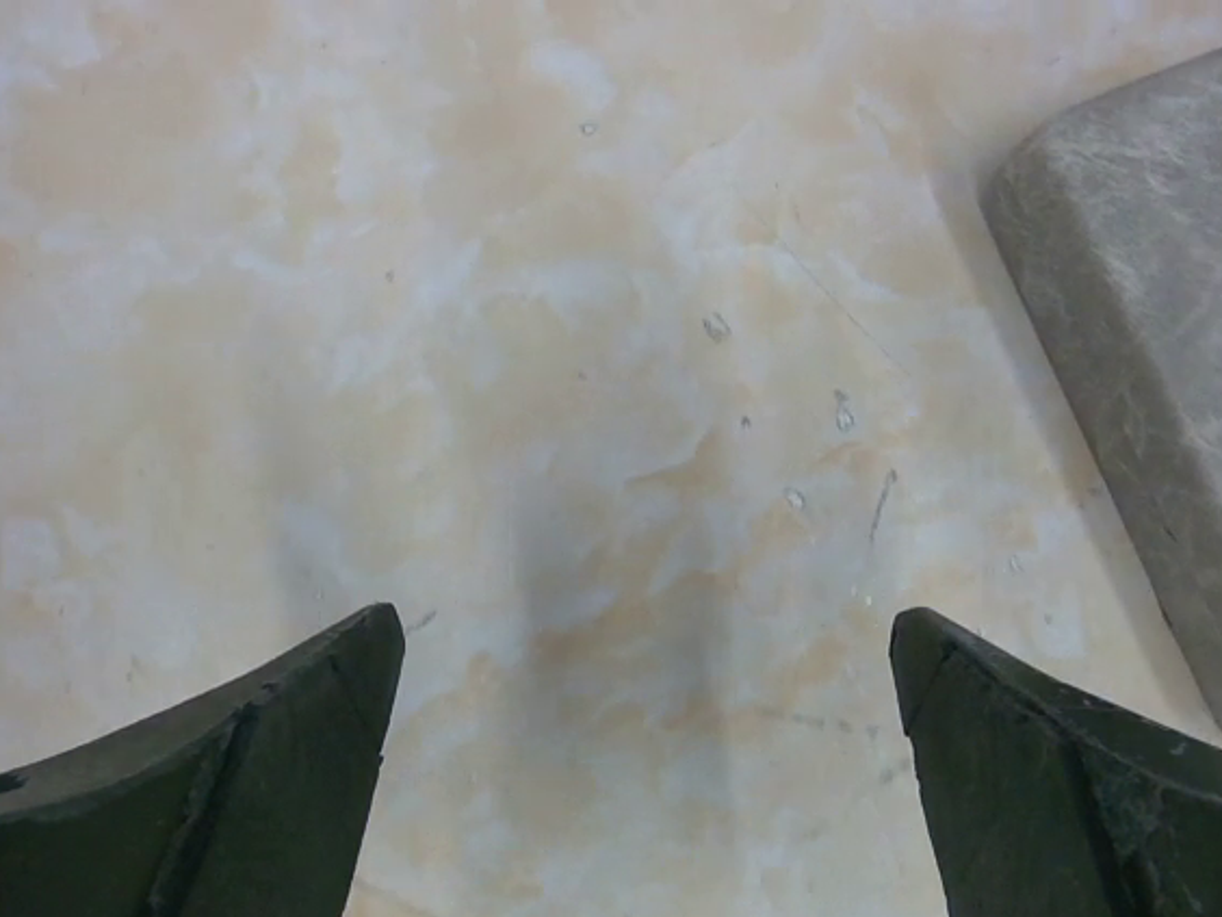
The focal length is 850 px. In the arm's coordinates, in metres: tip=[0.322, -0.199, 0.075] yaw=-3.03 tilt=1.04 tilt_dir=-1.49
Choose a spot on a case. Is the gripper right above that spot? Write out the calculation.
Case: at (1205, 369)
Going straight down, the gripper lands at: (637, 639)
Error right in the picture ≈ 0.122 m
Error up in the picture ≈ 0.057 m
Picture right, in the arm's axes = (cos(yaw), sin(yaw)) = (cos(-3.03), sin(-3.03)) = (-0.994, -0.111)
Picture up, in the arm's axes = (-sin(yaw), cos(yaw)) = (0.111, -0.994)
Move = error right × picture right + error up × picture up = 0.122 × (-0.994, -0.111) + 0.057 × (0.111, -0.994) = (-0.115, -0.070) m
Target = tip + move = (0.322, -0.199) + (-0.115, -0.070) = (0.207, -0.269) m
Length of the move = √((-0.115)² + (-0.070)²) = 0.135 m
Lined up (within 0.02 m)? 0.135 ≥ 0.02, so no
